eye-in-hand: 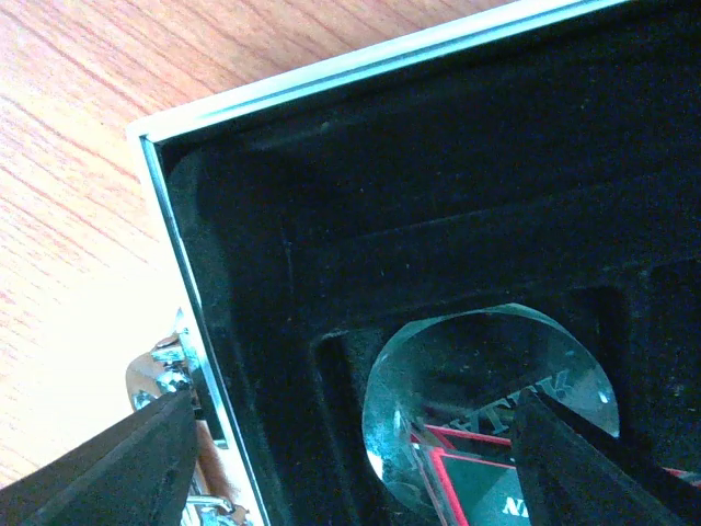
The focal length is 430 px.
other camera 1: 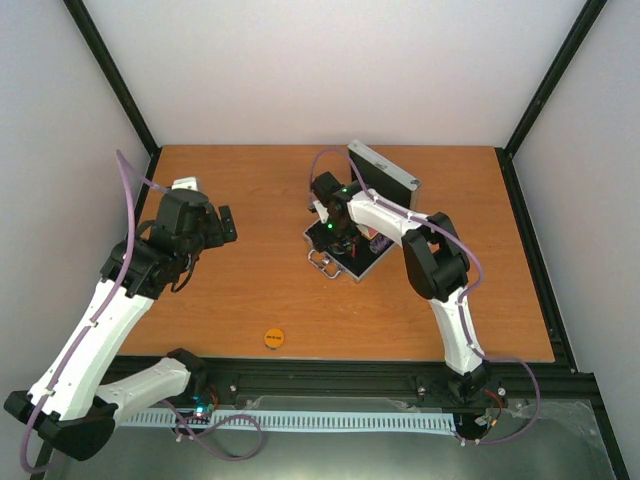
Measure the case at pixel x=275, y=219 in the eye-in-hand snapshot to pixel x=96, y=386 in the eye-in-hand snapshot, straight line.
Looks like 8.9 centimeters.
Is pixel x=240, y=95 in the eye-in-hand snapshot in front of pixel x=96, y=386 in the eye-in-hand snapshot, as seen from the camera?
yes
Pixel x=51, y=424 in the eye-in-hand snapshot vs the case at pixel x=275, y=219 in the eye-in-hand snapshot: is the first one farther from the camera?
yes
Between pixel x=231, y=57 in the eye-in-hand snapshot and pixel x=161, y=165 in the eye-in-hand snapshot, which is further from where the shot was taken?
Pixel x=231, y=57 in the eye-in-hand snapshot, I'd say.
